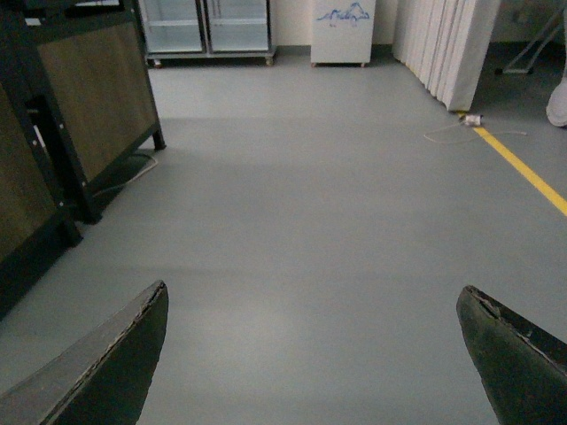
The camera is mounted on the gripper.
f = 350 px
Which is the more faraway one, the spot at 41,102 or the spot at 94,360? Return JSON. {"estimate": "spot at 41,102"}
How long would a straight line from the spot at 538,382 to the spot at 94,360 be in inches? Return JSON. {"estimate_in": 4}
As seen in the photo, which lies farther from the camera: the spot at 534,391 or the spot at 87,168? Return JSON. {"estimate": "spot at 87,168"}
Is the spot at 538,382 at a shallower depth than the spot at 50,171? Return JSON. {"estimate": true}
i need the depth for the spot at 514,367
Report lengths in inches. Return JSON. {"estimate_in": 3}
